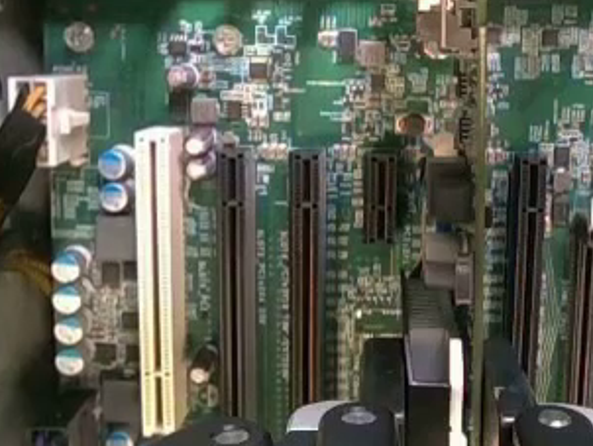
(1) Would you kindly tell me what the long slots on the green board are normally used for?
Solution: They are normally used for plugging expansion cards into a computer.
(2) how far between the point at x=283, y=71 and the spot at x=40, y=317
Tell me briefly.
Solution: Straight line: 10.4 centimeters.
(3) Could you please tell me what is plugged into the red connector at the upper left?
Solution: The connector at the upper left is actually white, and a dark cable bundle with some orange wires runs to it.
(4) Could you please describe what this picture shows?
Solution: The picture shows a close-up of green circuit boards with a long pale slot, several dark slots, small cylindrical capacitors and a cable at the left, with dark gripper parts along the bottom edge.
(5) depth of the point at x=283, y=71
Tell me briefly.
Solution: Approximately 21.5 centimeters.
